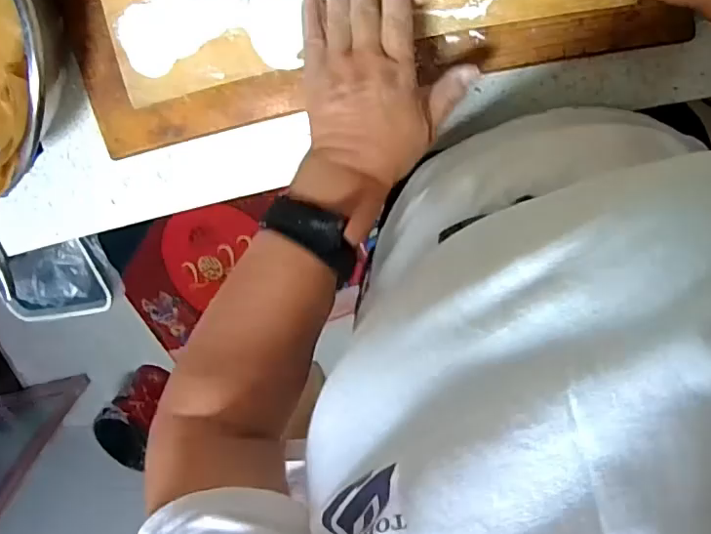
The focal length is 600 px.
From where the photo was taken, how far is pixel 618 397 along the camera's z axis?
0.172 m

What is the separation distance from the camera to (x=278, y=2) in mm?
456

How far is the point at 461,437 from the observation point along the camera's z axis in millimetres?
194

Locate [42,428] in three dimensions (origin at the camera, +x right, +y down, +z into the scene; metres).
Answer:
(-1.126, 0.584, 1.874)

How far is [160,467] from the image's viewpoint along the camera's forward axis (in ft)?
1.097

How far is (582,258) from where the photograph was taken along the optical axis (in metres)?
0.210

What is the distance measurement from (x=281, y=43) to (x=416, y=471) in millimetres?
381

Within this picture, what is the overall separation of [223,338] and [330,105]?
18.1cm

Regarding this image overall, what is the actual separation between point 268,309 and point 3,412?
2.219m

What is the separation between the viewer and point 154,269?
1.662m

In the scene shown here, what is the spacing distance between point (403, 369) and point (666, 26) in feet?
1.241

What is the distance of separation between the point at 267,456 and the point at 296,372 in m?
0.055

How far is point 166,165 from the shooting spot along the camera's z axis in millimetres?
609

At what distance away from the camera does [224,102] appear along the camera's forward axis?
0.539 m

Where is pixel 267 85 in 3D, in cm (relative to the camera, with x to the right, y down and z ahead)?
(-8.3, -16.1, 52.3)

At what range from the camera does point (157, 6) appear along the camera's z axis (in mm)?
480

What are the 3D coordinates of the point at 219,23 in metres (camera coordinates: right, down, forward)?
(-0.122, -0.203, 0.476)
